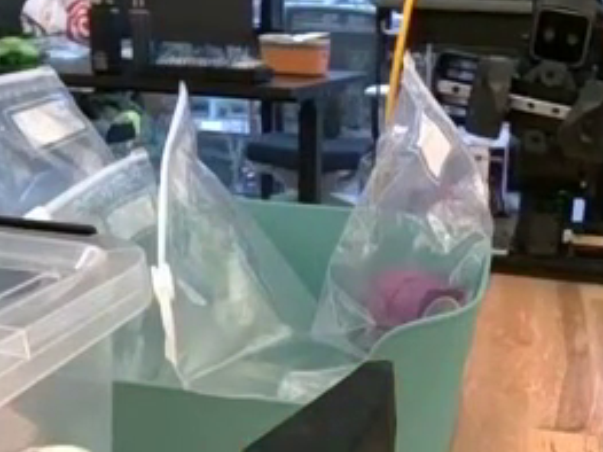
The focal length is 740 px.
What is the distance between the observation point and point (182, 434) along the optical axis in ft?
1.228

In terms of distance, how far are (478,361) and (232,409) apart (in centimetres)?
25.6

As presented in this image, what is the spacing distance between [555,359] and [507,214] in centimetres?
25.3

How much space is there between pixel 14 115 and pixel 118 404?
0.191 metres

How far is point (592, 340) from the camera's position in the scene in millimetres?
582

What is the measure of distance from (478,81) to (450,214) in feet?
0.771

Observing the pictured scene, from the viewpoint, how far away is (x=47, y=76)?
0.518 meters

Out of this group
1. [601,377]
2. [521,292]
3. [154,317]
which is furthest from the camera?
[521,292]

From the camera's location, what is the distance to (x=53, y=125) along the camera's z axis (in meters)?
0.496

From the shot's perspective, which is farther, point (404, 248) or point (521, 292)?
point (521, 292)

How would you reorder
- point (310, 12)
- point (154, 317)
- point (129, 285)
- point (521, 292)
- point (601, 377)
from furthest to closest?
point (310, 12) > point (521, 292) > point (601, 377) > point (154, 317) > point (129, 285)

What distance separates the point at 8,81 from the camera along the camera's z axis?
486 mm

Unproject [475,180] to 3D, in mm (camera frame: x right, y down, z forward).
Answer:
(94, -25, 391)

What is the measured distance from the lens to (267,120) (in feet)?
10.751

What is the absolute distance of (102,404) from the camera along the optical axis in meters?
0.303

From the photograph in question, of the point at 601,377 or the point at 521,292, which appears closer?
the point at 601,377

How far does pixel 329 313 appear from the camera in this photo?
0.380 metres

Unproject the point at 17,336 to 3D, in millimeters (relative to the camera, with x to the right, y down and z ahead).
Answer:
(-82, 33, 234)

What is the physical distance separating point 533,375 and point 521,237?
0.251 meters

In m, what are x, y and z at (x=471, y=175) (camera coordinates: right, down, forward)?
(0.091, -0.027, 0.390)

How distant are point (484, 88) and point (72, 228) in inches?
14.38

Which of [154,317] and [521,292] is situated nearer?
[154,317]

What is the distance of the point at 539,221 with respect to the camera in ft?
2.410
